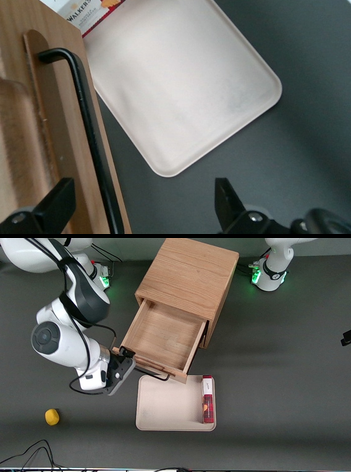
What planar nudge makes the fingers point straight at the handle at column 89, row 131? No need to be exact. The offset is 0.04 meters left and 0.03 meters up.
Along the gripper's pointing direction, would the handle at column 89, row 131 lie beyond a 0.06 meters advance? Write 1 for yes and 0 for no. 0
